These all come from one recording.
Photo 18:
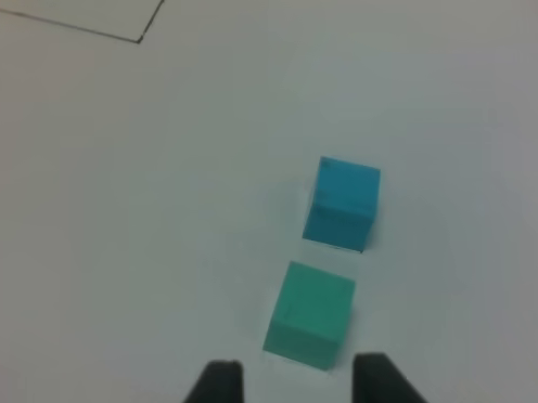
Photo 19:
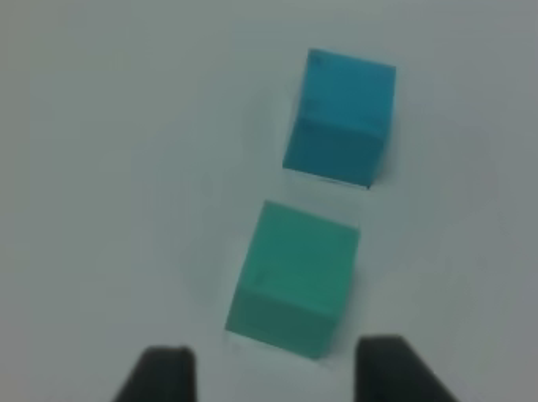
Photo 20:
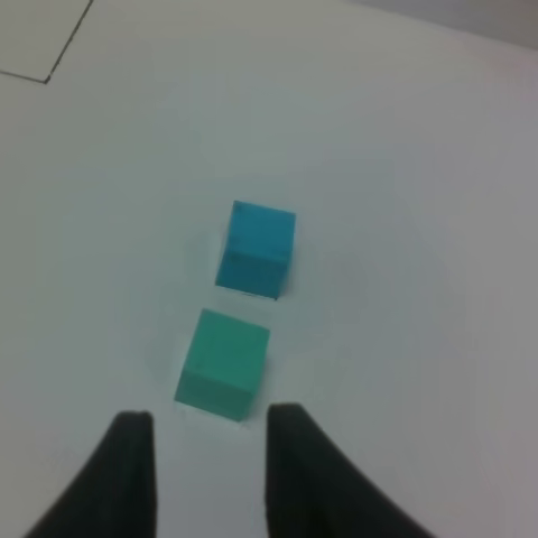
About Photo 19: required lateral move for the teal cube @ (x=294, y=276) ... Right
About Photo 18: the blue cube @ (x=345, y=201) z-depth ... 0.407 m
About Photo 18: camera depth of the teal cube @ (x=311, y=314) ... 0.358 m
